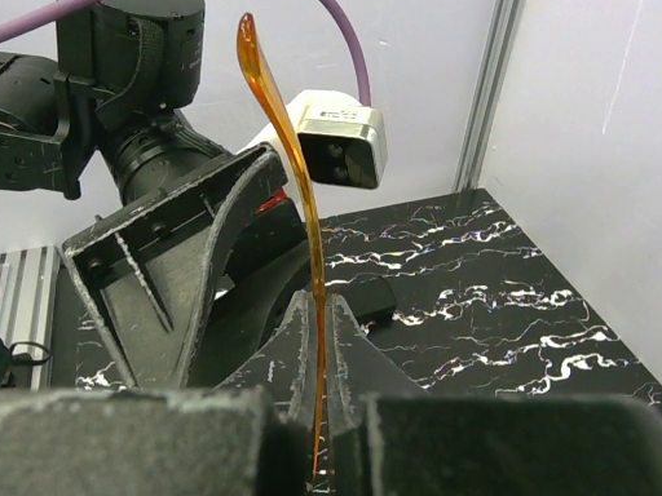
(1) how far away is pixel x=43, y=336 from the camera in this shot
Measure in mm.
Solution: about 666 mm
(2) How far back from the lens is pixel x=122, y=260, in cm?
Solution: about 21 cm
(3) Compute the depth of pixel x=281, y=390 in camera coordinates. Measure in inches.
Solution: about 3 in
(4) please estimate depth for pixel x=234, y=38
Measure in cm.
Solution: about 68 cm
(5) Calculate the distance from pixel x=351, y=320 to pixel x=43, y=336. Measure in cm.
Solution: about 68 cm
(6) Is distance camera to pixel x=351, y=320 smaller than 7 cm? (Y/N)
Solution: N
